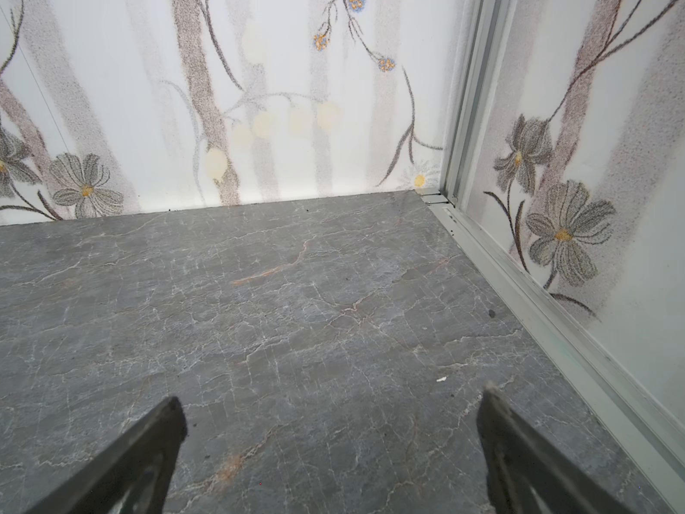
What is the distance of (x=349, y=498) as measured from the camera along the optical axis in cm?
17.5

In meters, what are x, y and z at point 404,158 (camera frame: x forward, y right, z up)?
(0.505, 0.106, 0.159)

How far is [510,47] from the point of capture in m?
0.378

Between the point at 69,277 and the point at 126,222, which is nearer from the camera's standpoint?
the point at 69,277

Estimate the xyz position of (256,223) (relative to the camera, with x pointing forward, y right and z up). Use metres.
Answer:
(0.405, -0.121, 0.044)

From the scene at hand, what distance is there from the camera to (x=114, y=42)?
0.357 meters

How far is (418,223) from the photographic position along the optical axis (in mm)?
404

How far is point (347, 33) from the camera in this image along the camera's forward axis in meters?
0.398

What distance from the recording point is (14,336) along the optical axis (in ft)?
0.838

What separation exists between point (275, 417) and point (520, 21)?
483mm

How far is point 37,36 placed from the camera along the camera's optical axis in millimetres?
340

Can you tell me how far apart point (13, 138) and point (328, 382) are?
1.784 feet

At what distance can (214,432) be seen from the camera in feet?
0.656

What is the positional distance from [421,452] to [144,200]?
0.504 meters

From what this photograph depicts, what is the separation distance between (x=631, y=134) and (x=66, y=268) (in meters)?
0.587

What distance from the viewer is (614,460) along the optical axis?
19.4 centimetres

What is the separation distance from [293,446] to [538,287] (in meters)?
0.336

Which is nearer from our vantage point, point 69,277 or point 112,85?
point 69,277

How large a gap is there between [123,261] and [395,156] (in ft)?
1.382

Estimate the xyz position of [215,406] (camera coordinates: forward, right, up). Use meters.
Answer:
(0.213, -0.093, -0.102)

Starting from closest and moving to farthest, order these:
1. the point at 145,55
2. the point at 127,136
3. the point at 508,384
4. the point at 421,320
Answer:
the point at 508,384, the point at 421,320, the point at 145,55, the point at 127,136

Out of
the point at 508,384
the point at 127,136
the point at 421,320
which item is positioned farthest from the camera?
the point at 127,136

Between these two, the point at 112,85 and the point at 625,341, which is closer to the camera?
the point at 625,341
